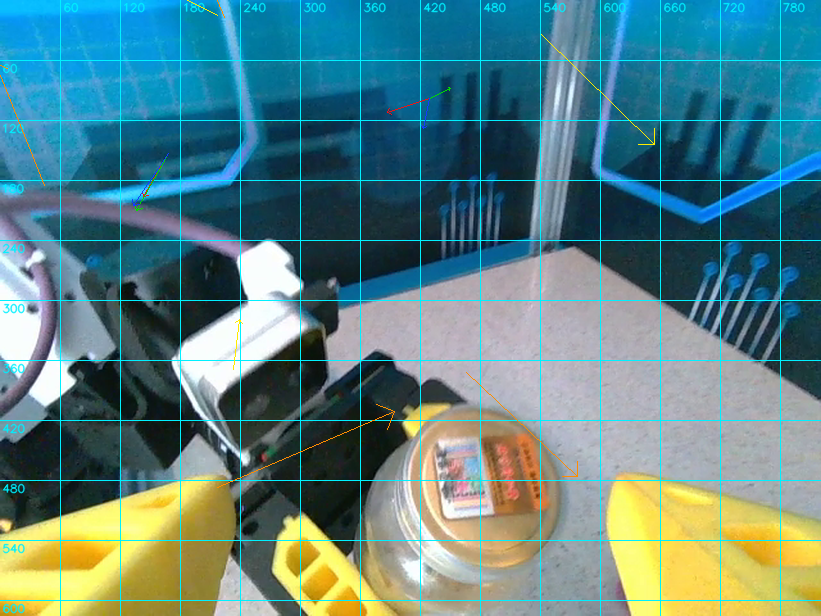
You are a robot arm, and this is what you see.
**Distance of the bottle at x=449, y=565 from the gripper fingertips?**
2.4 cm.

